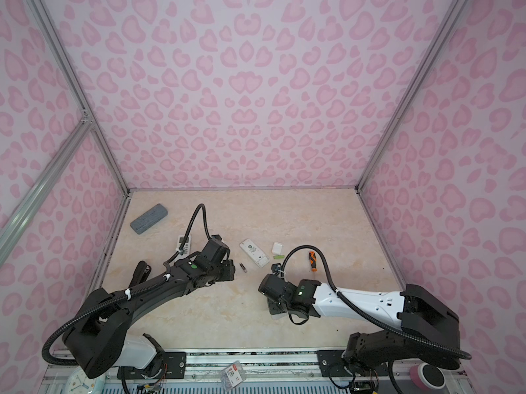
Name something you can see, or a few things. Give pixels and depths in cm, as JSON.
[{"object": "grey rectangular sponge block", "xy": [149, 218], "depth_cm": 107.4}]
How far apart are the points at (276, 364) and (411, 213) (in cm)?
75.1
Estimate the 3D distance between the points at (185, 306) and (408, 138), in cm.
105.2
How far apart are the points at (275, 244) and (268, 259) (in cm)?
8.1
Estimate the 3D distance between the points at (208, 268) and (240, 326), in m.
0.30
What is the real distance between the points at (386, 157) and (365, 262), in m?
0.48
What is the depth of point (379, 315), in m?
0.47
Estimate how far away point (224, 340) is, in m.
0.80
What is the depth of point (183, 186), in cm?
125.4
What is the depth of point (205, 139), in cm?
105.6
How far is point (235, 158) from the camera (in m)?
1.13
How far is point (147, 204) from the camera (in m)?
1.18
